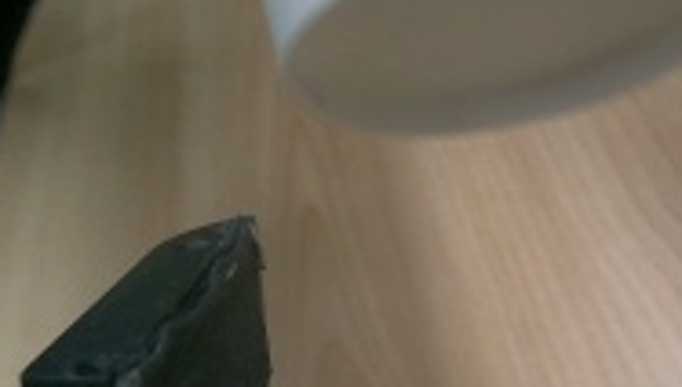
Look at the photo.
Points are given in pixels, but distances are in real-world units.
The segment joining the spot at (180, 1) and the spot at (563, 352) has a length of 0.271 m.
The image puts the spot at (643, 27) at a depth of 0.084 m.
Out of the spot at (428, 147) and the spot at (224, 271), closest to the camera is the spot at (224, 271).
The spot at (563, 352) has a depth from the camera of 0.225 m.
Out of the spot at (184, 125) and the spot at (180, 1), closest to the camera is the spot at (184, 125).
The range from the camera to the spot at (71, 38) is 0.409 m.
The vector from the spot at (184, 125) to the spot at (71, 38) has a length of 0.104 m.
